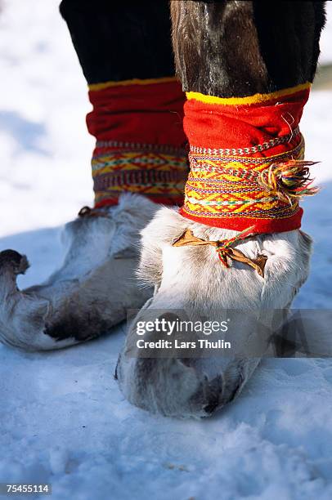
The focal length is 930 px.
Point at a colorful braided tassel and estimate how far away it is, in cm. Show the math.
Position in the image: (289, 180)
Opposite edges: (258, 180), (312, 180)
Span in the image = 312 − 258 = 54 px
Physical span ≈ 5.8 cm
Depth = focal length × physical span ÷ span in the image = 930 × 5.8 ÷ 54 = 99.9 cm
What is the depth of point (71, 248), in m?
1.262
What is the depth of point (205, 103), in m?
1.008
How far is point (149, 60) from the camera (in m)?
1.247
